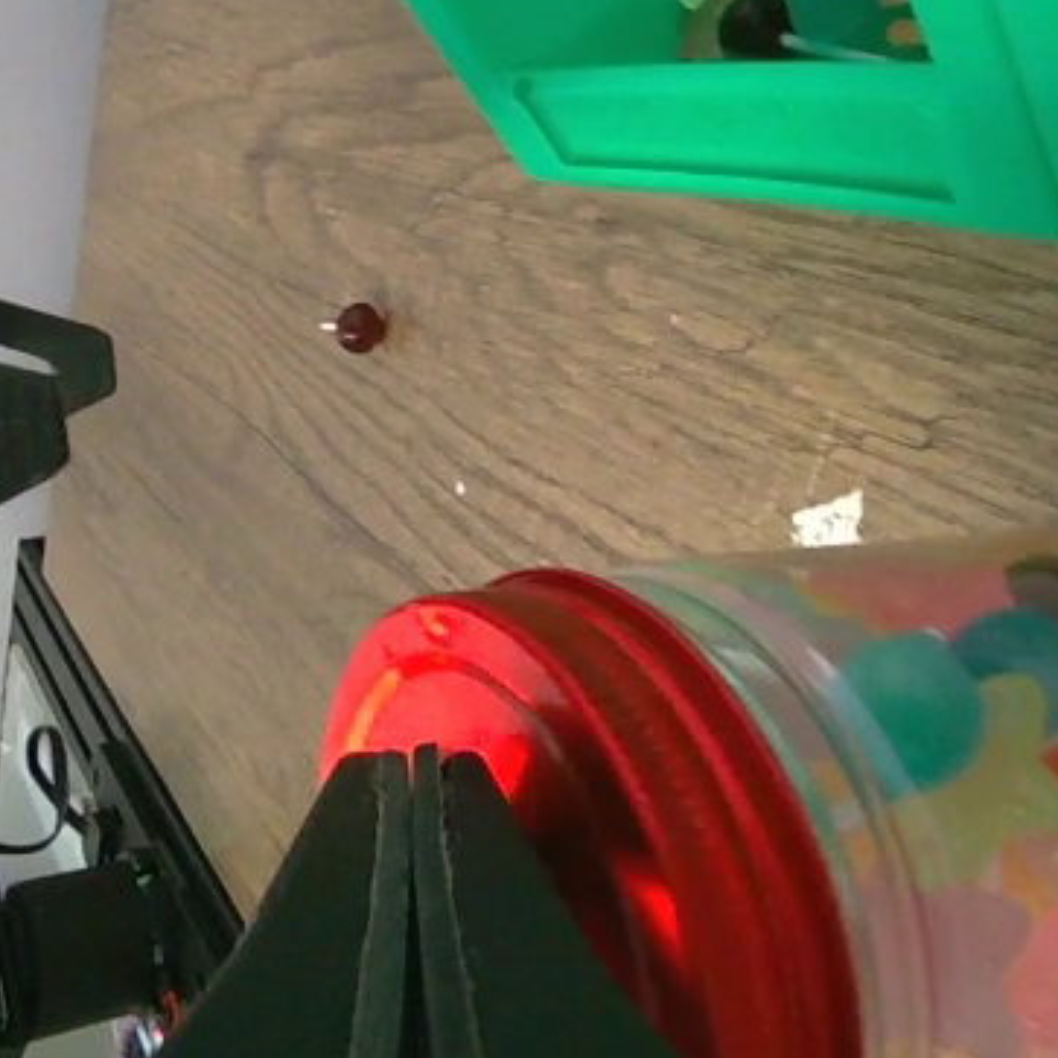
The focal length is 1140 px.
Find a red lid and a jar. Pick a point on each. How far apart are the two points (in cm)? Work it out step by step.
Red lid: pixel (651, 794), depth ≈ 8.2 cm
Jar: pixel (916, 823), depth ≈ 9.3 cm
Offset in the image plane ≈ 2.5 cm
Depth offset = 9.3 - 8.2 = 1.1 cm
Straight-line distance = √(offset in the image plane² + depth offset²) = √(2.5² + 1.1²) = 2.7 cm
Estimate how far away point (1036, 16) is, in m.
0.126
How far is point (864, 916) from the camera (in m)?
0.085
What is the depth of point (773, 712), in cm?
9.2
